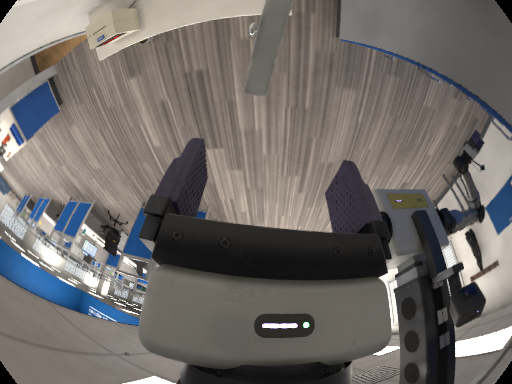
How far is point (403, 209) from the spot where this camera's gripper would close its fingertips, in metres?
0.651

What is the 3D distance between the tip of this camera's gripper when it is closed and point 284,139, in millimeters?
2059

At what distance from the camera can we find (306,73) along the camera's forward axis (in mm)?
1461

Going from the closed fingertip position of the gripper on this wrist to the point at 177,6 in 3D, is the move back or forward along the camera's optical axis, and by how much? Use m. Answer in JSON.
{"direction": "forward", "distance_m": 0.351}

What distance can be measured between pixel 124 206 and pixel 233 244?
180.37 inches

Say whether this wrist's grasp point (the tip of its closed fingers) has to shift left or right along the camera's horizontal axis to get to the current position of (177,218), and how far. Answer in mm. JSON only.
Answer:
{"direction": "left", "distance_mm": 42}

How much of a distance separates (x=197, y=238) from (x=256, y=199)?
9.505 ft

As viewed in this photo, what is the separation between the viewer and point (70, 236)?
2.672 metres

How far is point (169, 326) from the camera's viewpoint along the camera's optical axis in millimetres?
41

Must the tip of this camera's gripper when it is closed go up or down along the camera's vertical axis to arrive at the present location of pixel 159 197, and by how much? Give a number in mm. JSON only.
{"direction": "down", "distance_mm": 19}

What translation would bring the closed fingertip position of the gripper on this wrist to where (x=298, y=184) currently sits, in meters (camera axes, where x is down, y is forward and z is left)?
(-0.092, 2.503, -0.605)

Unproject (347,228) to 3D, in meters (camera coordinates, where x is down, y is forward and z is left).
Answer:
(0.023, 0.103, -0.056)

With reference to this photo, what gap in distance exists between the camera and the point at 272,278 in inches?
2.29

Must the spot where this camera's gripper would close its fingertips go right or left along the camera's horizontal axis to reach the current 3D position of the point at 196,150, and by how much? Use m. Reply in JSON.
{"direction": "left", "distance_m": 0.047}

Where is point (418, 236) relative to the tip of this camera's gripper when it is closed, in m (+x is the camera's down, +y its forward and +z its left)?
(0.166, 0.308, -0.534)

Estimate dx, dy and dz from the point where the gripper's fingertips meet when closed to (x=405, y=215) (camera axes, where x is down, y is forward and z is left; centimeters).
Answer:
(10.0, 36.8, -51.5)

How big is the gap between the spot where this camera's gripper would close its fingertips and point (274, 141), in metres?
2.070

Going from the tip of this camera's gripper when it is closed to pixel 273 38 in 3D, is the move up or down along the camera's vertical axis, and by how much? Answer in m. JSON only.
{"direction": "up", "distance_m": 0.075}

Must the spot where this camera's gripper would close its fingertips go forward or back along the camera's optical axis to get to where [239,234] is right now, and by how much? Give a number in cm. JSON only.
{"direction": "back", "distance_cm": 6.4}

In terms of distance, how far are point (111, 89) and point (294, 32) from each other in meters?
2.144
